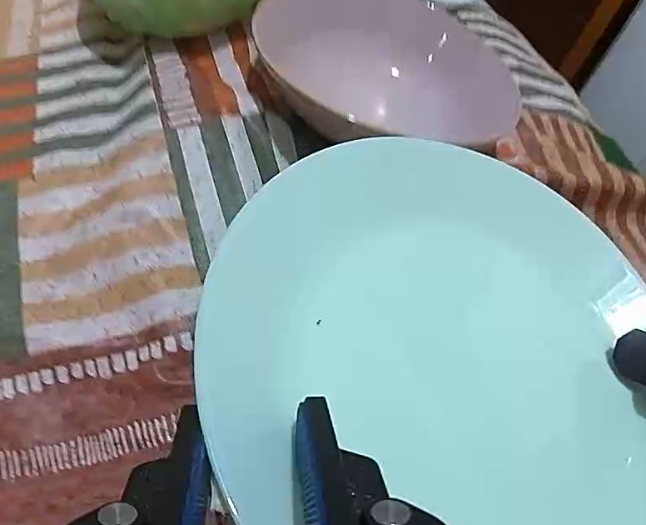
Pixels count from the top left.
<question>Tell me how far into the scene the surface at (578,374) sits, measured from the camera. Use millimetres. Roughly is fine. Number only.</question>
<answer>169</answer>
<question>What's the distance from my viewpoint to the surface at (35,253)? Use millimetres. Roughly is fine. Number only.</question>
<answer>216</answer>
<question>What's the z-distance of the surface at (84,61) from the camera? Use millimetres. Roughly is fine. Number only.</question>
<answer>289</answer>
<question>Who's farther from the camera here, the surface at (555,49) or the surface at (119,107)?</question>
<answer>surface at (555,49)</answer>
